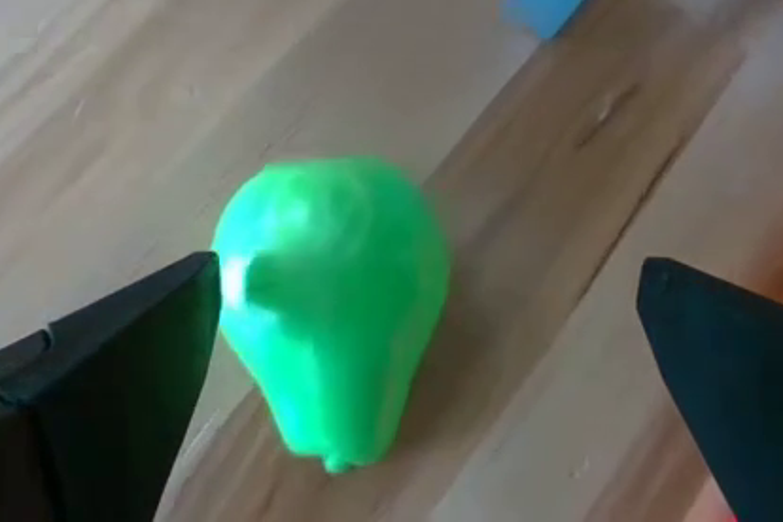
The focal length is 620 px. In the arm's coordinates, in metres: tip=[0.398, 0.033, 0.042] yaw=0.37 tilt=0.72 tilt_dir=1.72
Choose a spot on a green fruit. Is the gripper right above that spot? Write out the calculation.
Green fruit: at (330, 305)
Where the gripper would land: (418, 302)
Error right in the image ≈ -0.017 m
Error up in the image ≈ -0.002 m
Image right, in the arm's axes = (cos(yaw), sin(yaw)) = (cos(0.37), sin(0.37)) = (0.932, 0.362)
Image up, in the arm's axes = (-sin(yaw), cos(yaw)) = (-0.362, 0.932)
Move = error right · image right + error up · image up = -0.017 · (0.932, 0.362) + (-0.002) · (-0.362, 0.932) = (-0.015, -0.008) m
New position = tip + move = (0.398, 0.033) + (-0.015, -0.008) = (0.383, 0.025) m
Length of the move = √((-0.015)² + (-0.008)²) = 0.017 m
Lined up (within 0.02 m)? 0.017 < 0.02, so yes
